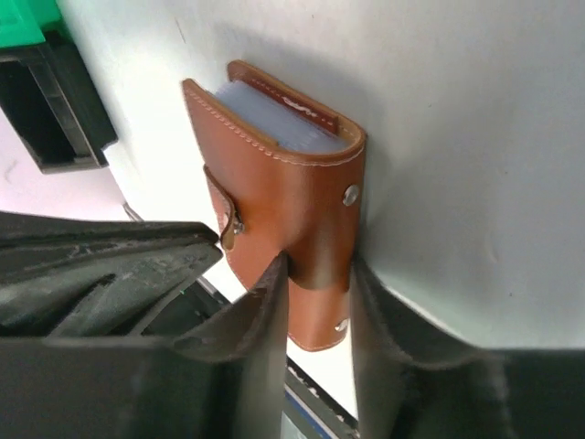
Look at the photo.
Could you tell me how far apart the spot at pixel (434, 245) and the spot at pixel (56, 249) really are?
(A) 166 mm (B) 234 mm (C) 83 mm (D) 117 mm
D

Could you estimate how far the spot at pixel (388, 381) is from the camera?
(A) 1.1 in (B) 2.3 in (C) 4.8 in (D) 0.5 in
B

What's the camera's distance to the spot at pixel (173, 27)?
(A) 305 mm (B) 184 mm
B

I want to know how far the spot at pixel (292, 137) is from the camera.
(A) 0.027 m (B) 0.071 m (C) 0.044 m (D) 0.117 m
D

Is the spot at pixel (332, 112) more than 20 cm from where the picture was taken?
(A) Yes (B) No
B

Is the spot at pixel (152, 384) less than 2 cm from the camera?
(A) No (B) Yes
A

